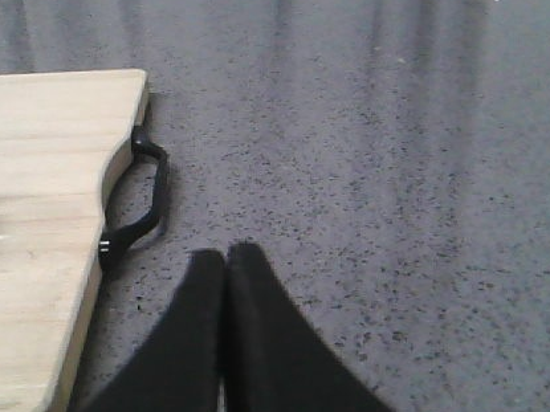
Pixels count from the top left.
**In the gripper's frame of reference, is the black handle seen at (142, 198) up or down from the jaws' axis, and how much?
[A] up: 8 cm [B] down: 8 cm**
B

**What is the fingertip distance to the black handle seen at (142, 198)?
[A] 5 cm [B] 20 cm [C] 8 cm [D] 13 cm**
B

